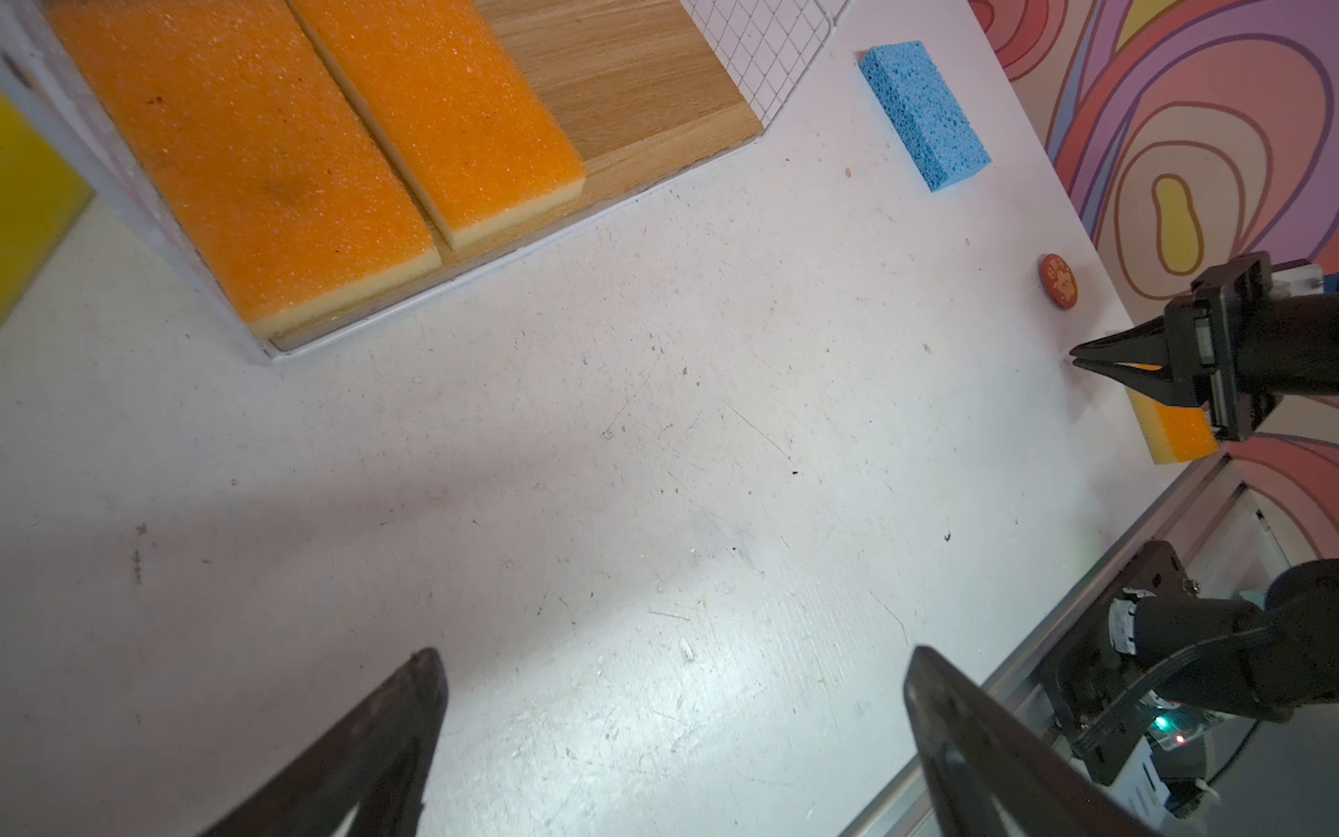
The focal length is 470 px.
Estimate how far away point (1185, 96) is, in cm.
44.7
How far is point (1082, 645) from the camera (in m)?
0.306
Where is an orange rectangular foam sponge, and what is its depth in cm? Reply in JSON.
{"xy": [490, 164], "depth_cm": 20.2}
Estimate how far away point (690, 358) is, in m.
0.255
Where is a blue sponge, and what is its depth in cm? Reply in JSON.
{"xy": [899, 71], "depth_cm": 39.0}
